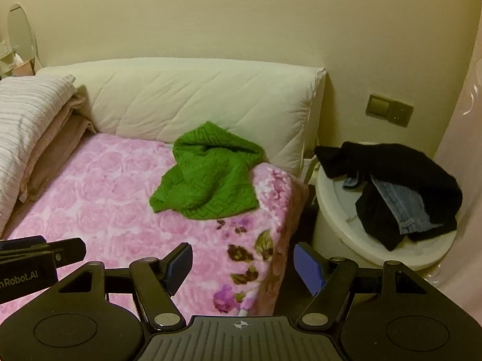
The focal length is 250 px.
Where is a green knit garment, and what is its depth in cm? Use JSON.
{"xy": [208, 184], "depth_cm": 62.3}
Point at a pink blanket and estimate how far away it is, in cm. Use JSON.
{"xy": [100, 194], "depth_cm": 70.2}
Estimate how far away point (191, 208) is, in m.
0.621
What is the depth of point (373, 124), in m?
0.793
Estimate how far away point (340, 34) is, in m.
0.622
